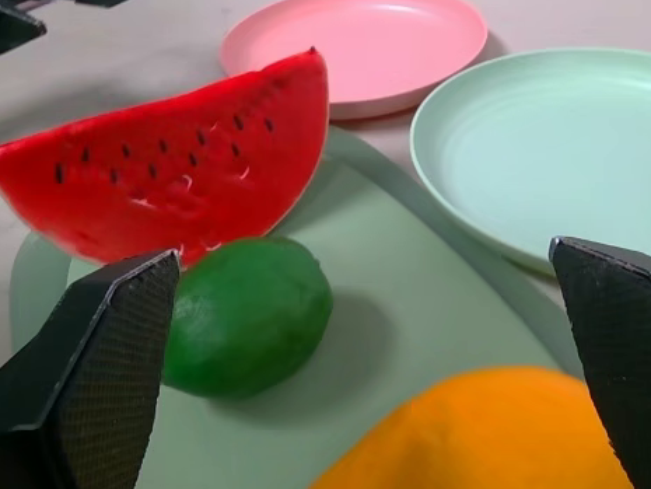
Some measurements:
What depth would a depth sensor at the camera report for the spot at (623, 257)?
8.4 centimetres.
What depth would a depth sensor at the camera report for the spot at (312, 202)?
29.5 centimetres.
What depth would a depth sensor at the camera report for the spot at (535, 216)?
26.7 centimetres.
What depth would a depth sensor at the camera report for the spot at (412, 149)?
28.4 centimetres.
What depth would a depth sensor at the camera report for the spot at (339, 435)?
19.8 centimetres.
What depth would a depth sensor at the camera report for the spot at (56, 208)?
22.5 centimetres.
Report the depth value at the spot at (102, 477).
6.8 centimetres.
